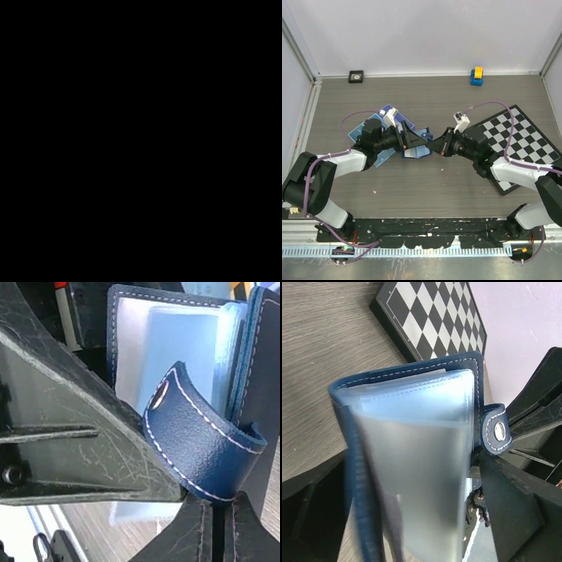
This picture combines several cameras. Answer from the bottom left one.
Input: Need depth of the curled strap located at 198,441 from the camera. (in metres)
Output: about 0.116m
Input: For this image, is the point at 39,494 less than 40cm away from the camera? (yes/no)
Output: yes
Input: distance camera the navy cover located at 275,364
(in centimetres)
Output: about 12.9cm
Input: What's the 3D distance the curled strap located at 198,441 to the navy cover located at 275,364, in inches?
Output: about 1.4in
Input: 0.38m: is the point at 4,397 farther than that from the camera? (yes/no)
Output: no
